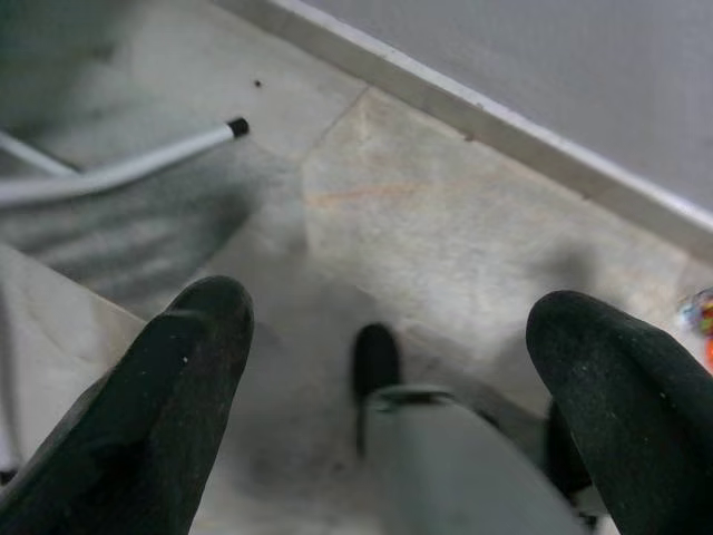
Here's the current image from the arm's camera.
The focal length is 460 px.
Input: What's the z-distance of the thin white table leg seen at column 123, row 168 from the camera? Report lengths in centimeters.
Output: 60.2cm from the camera.
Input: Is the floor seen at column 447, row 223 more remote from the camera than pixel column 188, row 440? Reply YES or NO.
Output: YES.
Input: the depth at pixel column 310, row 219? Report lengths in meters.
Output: 0.687m.
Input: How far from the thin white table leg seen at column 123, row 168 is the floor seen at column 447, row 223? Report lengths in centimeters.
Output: Roughly 45.9cm in a straight line.
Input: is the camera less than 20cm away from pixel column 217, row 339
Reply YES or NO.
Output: YES.
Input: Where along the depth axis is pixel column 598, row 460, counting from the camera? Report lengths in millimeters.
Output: It's about 79mm away.
